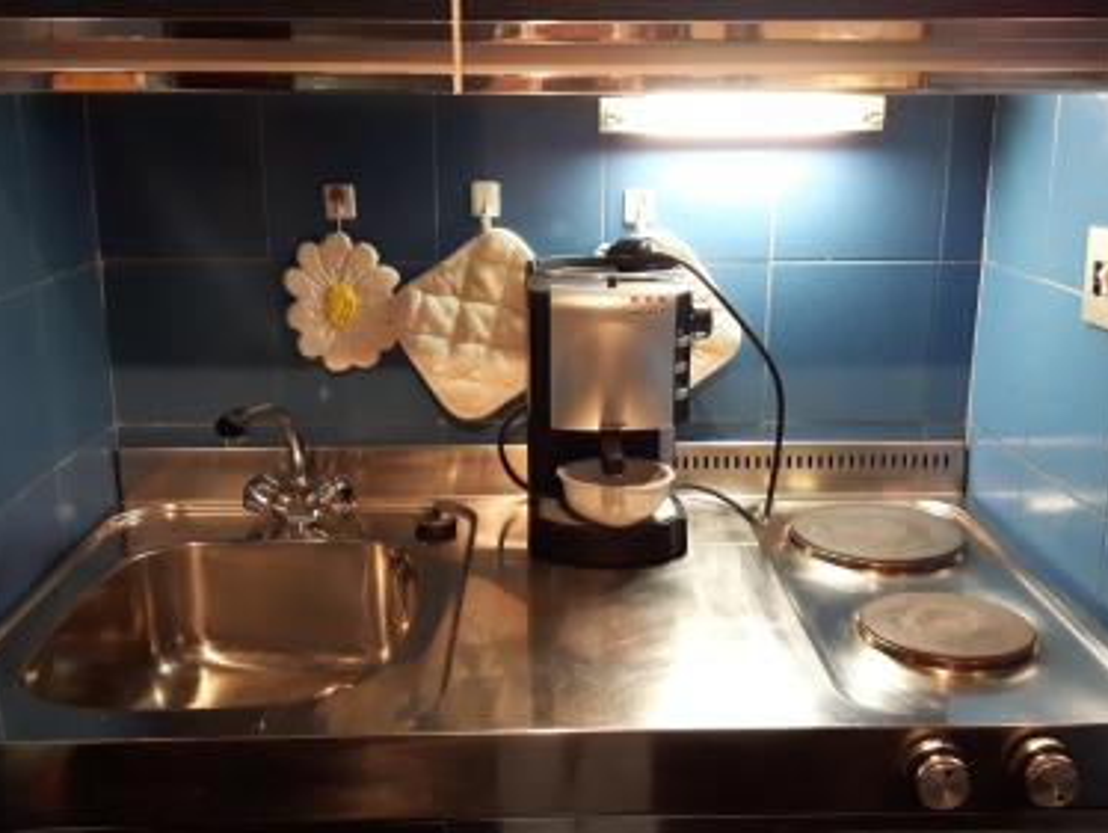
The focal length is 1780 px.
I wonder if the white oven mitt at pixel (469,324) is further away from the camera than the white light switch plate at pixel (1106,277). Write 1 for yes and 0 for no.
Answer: 1
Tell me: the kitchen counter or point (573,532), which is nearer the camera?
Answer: The kitchen counter sits closer.
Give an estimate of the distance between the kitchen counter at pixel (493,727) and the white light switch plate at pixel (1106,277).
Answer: Just about 2.3 ft.
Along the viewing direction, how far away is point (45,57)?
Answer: Estimated at 5.2 ft.
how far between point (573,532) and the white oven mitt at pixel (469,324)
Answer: About 0.9 ft.
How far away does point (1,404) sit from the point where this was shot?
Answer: 5.5 ft.
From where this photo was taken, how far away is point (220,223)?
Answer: About 6.3 ft.
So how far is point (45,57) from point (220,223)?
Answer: They're about 1.2 ft apart.
